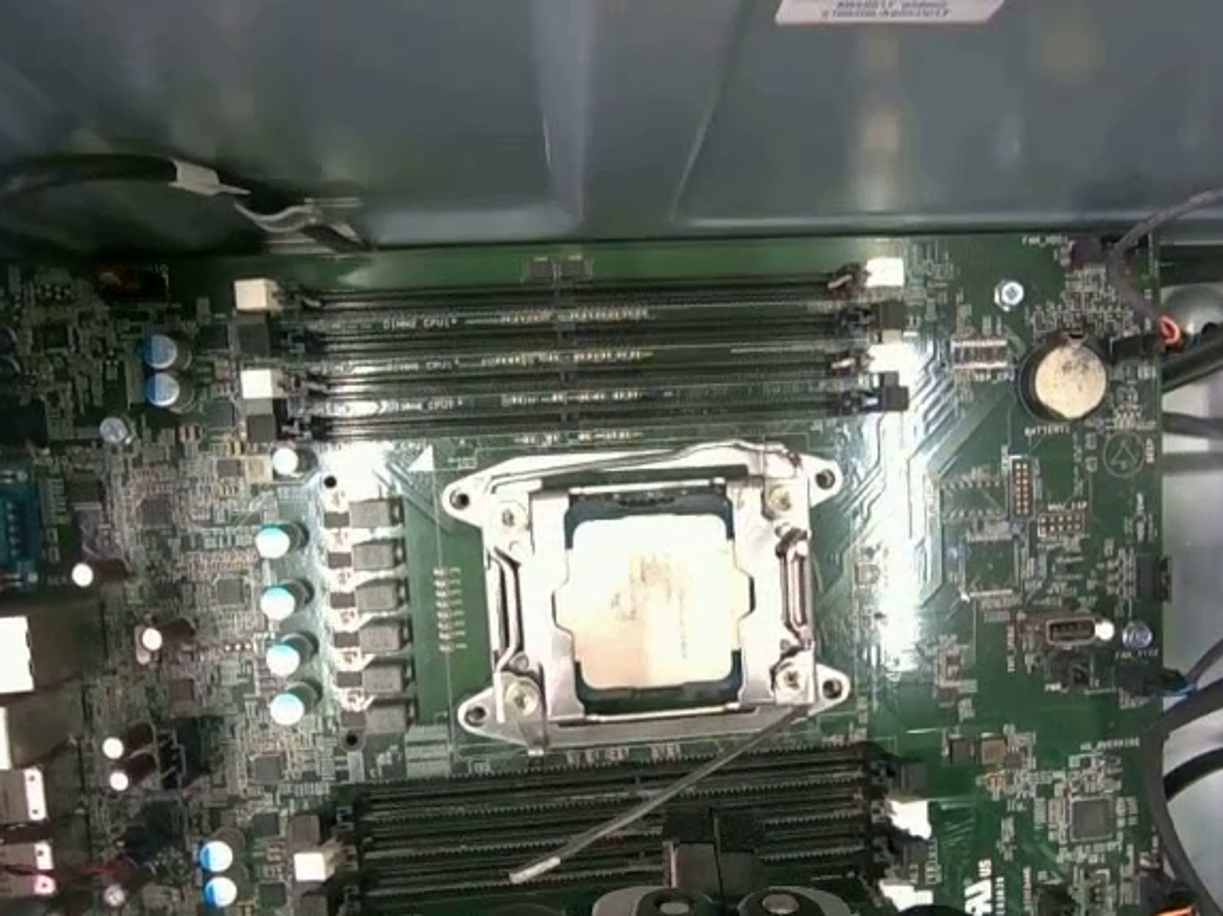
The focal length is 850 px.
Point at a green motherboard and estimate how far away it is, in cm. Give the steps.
Location: (182, 410)
Edge pixels: (108, 644), (1162, 600)
Apparent size = sqrt((1162 - 108)^2 + (644 - 600)^2) = 1055 px
Real size: about 28.2 cm
Distance from the camera = focal length * real size / apparent size = 850 * 28.2 / 1055 = 22.7 cm
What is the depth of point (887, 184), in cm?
19.0
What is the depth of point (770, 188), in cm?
19.0
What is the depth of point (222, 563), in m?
0.214
